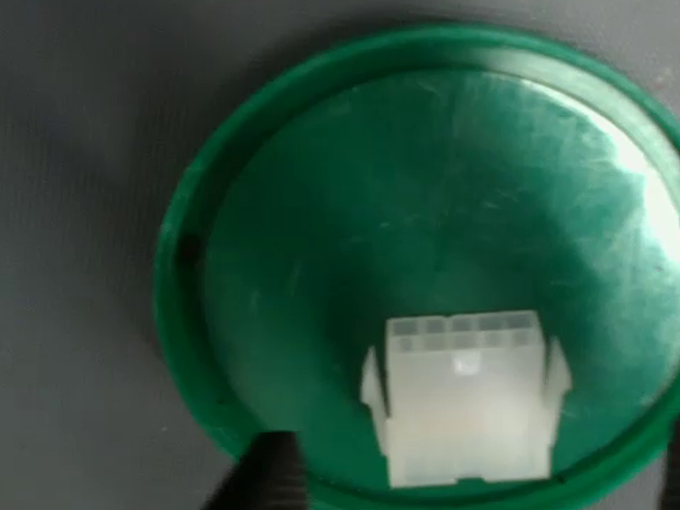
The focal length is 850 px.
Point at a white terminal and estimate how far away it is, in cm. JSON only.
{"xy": [463, 400], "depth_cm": 12.6}
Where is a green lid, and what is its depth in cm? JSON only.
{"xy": [442, 126], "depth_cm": 12.2}
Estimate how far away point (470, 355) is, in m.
0.125
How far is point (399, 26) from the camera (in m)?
0.118
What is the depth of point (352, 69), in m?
0.116
